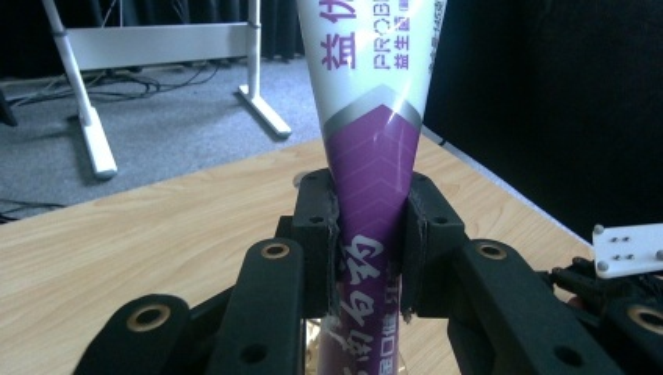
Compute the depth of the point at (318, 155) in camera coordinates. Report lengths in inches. 20 in.
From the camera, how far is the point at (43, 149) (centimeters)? Around 132 cm.
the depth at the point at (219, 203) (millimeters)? About 394 mm from the camera.
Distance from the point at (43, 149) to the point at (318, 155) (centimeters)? Roughly 138 cm.
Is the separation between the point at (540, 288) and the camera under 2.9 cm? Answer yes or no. No.
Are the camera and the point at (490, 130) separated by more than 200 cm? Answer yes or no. No.
